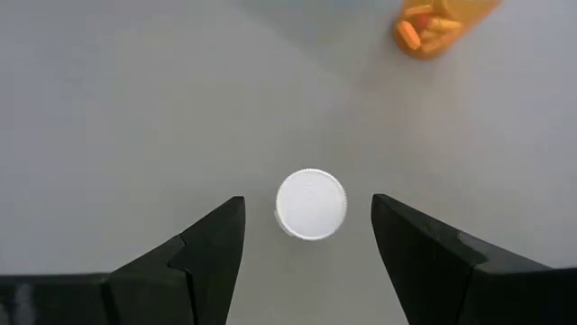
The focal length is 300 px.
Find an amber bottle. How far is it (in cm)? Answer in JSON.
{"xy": [433, 22], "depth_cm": 16.2}
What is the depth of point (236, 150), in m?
0.176
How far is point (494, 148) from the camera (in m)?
0.169
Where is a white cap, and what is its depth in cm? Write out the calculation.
Position in the image: (310, 205)
Endpoints: (275, 202), (347, 206)
Apparent span = sqrt((347 - 275)^2 + (206 - 202)^2) = 72 px
Physical span: about 2.4 cm
Depth = focal length * physical span / apparent span = 300 * 2.4 / 72 = 10.0 cm
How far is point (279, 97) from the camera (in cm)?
18.0
